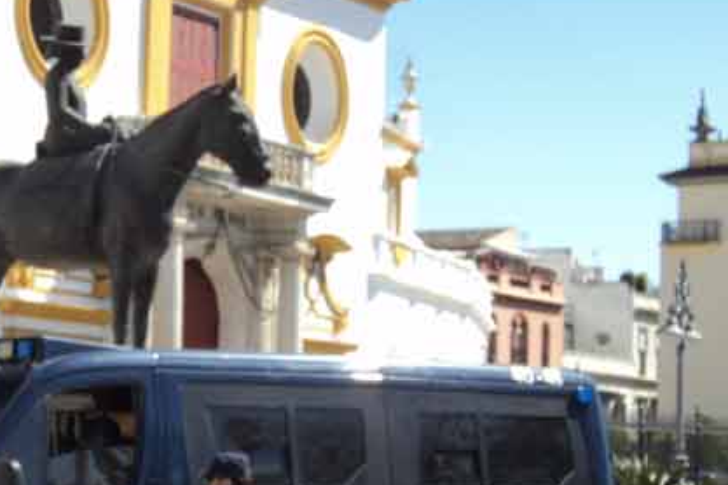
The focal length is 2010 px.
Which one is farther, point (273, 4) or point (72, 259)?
point (273, 4)

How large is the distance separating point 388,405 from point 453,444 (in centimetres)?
53

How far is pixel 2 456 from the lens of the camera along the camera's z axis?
32.4 feet

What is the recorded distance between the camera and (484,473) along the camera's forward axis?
38.7 ft

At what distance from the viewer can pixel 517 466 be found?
1195cm

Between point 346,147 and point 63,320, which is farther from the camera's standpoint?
point 346,147

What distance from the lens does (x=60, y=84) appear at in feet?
55.1

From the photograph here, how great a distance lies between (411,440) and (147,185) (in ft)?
17.0

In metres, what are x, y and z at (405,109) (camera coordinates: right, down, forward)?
(0.96, -3.07, 46.61)

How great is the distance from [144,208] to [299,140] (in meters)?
21.0

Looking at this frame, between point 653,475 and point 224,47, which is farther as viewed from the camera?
point 224,47

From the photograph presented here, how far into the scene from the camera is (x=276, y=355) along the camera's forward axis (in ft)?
36.8

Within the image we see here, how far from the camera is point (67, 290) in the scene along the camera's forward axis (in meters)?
30.6

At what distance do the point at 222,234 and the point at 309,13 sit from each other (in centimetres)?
582

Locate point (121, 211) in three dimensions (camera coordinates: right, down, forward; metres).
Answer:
(-1.93, -0.24, 15.95)

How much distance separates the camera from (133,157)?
1606 centimetres

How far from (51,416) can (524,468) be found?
124 inches

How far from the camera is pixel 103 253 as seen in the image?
53.5 ft

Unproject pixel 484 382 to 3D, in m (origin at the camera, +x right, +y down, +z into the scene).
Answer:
(0.71, 0.83, 11.89)

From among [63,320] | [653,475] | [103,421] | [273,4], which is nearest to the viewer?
[103,421]

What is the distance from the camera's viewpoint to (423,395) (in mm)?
11547

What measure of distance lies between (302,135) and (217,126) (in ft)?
70.9

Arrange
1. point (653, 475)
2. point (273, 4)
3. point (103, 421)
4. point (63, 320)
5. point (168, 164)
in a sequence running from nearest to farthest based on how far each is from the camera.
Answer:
point (103, 421) < point (168, 164) < point (653, 475) < point (63, 320) < point (273, 4)
